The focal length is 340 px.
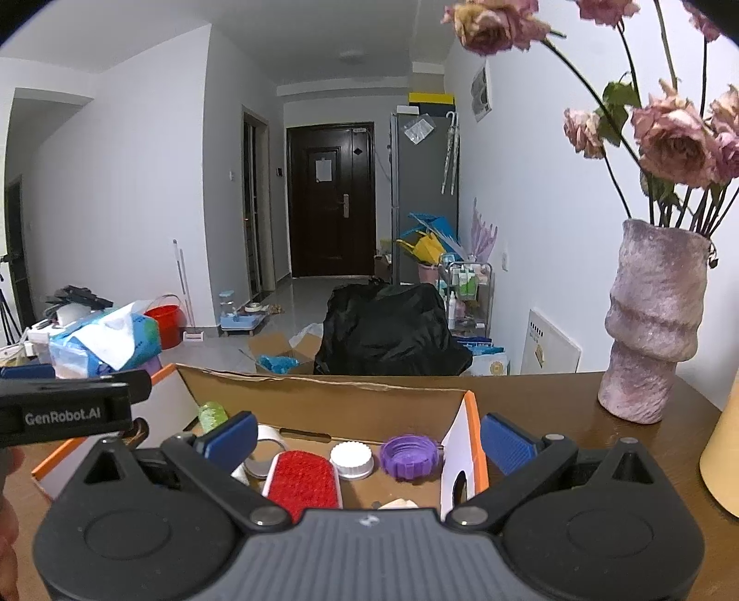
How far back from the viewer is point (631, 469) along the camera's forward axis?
0.068m

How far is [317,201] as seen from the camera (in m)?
4.289

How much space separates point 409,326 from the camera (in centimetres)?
140.5

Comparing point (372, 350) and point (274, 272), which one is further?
point (274, 272)

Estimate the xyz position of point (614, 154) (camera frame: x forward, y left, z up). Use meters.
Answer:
(0.643, -0.640, 0.471)

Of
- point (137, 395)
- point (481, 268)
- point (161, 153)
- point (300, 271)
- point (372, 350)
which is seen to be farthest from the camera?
point (300, 271)

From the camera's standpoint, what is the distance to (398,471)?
11.23 inches

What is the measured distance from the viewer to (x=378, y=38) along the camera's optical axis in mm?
2414

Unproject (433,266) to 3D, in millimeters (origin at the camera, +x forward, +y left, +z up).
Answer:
(2406, -451, 482)

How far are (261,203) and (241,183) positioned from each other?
694mm

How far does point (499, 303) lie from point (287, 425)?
5.220ft

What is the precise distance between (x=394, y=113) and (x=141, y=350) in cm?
278.6

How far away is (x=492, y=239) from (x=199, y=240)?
2086mm

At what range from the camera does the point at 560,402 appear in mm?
392

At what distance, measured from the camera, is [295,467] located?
24.7 centimetres

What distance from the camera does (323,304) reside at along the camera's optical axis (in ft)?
11.305

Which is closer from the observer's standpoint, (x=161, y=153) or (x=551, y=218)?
(x=551, y=218)

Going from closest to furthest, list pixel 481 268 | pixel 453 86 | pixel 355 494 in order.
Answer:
pixel 355 494 → pixel 481 268 → pixel 453 86

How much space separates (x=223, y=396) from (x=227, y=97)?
3.139 meters

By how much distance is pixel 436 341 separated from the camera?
4.394ft

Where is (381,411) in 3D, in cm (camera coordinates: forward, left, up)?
(32.3, -1.0, -7.4)

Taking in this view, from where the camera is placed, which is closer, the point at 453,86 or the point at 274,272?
the point at 453,86

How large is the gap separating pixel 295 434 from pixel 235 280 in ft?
9.693
